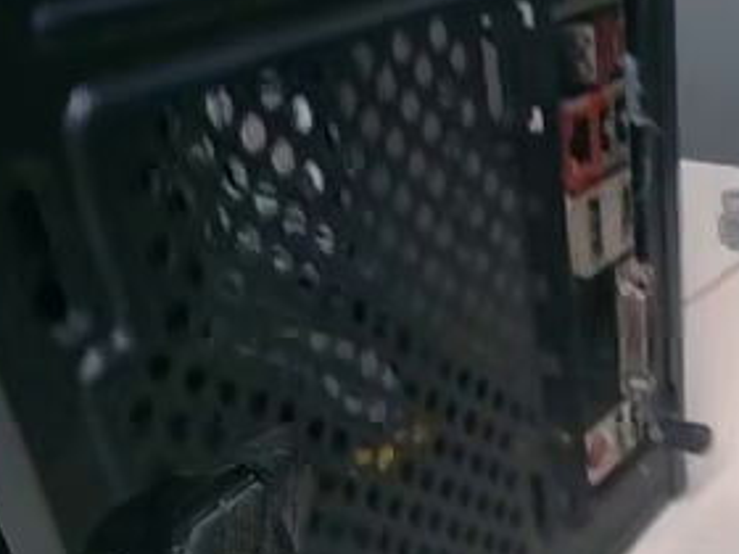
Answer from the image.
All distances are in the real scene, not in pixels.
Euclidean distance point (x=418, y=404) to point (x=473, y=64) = 6.7cm
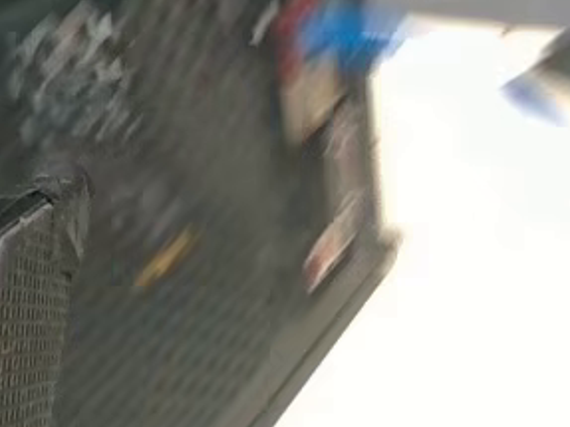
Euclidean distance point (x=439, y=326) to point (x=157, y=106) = 16.3cm
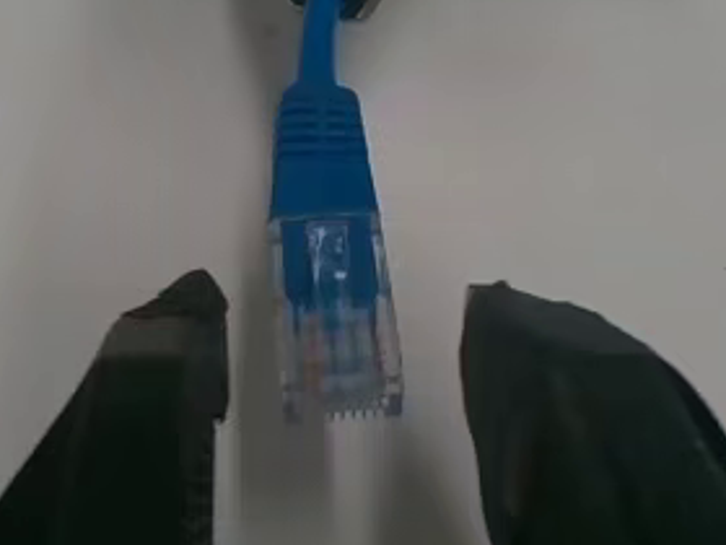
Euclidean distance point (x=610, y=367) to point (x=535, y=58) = 9.1cm
